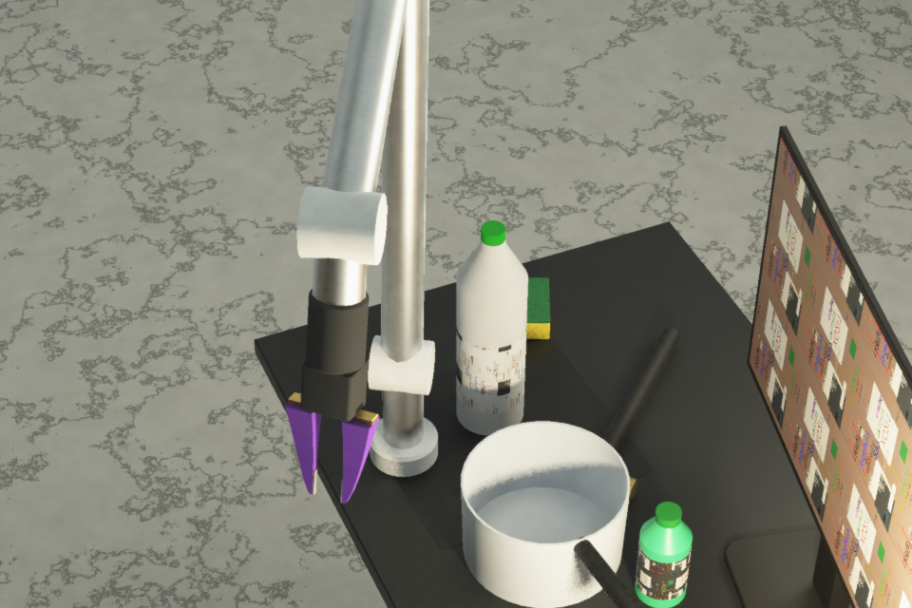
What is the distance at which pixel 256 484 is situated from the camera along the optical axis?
11.476 feet

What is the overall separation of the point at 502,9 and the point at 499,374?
2325 millimetres

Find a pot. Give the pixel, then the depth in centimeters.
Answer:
(545, 506), 242.8 centimeters

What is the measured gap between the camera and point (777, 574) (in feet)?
7.678

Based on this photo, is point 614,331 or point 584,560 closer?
point 584,560

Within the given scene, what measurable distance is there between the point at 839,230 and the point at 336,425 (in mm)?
767

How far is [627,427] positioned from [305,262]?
61.24 inches

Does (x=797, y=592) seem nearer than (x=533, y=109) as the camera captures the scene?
Yes

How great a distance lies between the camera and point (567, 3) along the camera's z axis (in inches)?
183.58

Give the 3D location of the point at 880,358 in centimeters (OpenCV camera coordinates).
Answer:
(43.0, 5.5, 198.1)

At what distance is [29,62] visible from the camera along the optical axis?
176.29 inches

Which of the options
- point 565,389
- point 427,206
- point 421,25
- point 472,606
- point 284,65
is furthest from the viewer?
point 284,65

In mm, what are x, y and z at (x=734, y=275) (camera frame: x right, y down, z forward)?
(560, -56, 3925)

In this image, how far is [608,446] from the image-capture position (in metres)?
2.352

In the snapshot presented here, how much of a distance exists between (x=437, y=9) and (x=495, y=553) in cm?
256.6

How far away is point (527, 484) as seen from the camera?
244.7 cm

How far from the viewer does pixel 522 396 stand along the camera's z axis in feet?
8.253

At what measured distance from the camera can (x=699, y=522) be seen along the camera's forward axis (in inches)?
95.06
